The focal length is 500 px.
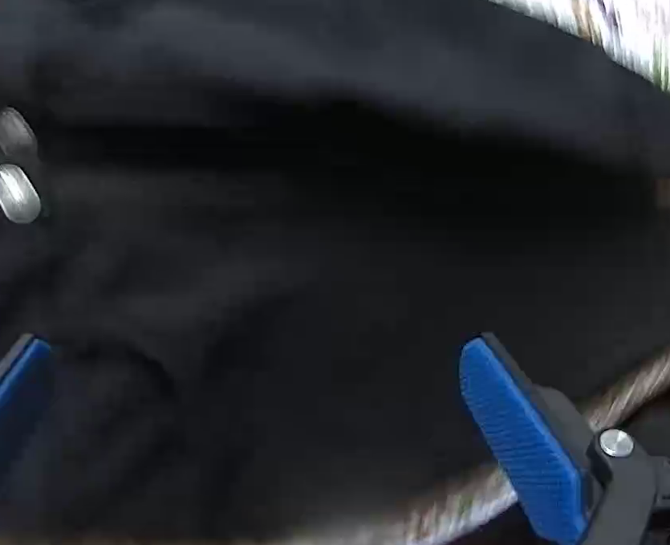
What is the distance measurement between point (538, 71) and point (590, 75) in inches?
3.63

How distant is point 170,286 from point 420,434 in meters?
0.144

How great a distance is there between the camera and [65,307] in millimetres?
167

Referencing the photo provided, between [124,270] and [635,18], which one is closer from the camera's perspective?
[124,270]

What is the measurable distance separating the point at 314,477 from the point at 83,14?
234 millimetres

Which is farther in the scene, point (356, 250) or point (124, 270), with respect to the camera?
point (356, 250)

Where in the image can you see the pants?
(295, 176)

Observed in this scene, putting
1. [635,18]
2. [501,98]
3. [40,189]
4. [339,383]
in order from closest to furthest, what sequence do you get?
[40,189] < [339,383] < [501,98] < [635,18]

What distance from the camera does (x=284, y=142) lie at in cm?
21.9

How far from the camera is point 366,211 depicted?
23.9 cm

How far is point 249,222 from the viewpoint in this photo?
20.6 centimetres

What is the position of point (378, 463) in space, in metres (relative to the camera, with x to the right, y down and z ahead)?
(0.024, 0.093, 0.226)

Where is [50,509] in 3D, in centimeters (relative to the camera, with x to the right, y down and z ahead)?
(-10.9, 10.3, 15.8)

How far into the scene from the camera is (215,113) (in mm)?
200

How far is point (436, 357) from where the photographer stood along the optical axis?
249 mm

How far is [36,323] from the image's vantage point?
0.162m

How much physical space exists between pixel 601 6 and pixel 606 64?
0.510 feet

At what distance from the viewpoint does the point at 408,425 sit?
0.773 ft
